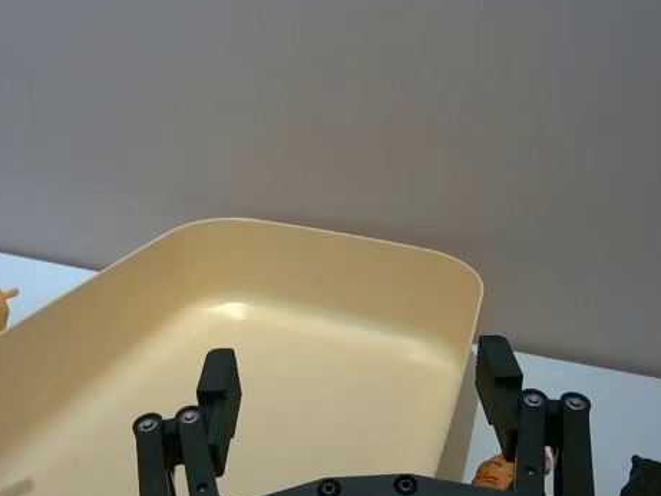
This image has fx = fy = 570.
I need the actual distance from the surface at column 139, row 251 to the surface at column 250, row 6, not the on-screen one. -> 19.3cm.
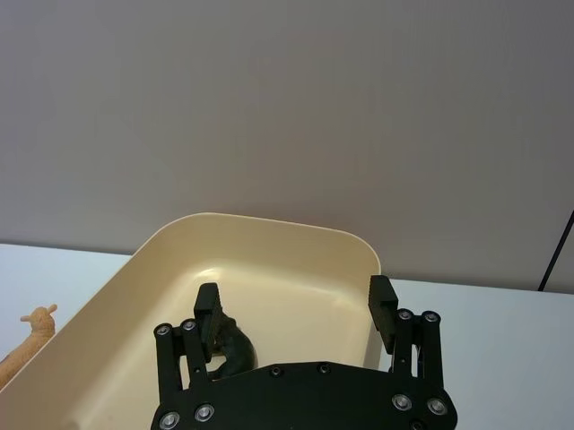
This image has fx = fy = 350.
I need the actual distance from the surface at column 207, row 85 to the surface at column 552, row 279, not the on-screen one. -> 37.4cm.
